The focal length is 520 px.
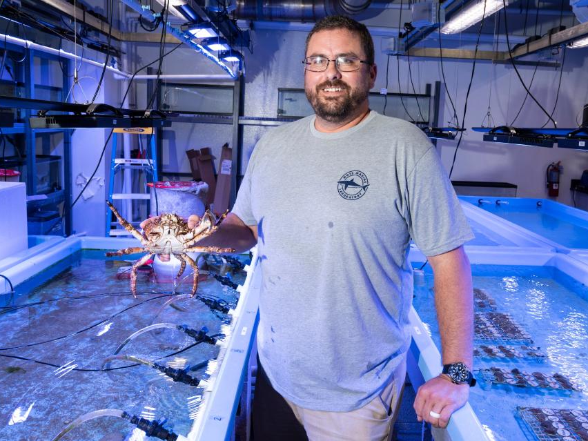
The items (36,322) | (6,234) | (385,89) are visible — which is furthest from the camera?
(385,89)

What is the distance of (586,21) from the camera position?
15.4 ft

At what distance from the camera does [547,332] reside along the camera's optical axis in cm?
271

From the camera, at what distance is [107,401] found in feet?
6.09

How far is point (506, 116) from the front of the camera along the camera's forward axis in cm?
842

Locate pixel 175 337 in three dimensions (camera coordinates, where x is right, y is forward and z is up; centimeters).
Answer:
(-55, 241, -54)

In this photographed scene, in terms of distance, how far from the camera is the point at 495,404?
2.06 m

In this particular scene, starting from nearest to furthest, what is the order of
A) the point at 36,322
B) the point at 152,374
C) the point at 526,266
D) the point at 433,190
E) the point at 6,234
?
the point at 433,190 → the point at 152,374 → the point at 36,322 → the point at 6,234 → the point at 526,266

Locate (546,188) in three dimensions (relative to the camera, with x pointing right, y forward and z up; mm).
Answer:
(4100, 8618, 527)

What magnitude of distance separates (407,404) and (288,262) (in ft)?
6.28

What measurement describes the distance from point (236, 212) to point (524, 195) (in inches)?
311

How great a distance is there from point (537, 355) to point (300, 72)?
6.42 metres

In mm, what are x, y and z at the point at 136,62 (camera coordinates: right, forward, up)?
(-2436, 8041, 2441)

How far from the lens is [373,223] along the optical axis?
1.40m

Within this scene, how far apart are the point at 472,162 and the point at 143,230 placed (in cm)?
767

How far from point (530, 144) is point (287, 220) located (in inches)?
112

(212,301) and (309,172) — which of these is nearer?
(309,172)

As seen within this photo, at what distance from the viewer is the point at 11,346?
2.24 metres

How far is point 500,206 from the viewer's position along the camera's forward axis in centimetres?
680

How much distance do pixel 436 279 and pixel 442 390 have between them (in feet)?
0.95

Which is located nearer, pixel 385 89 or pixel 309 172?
pixel 309 172

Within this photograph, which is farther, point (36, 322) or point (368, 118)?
point (36, 322)

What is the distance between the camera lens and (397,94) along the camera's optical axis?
319 inches
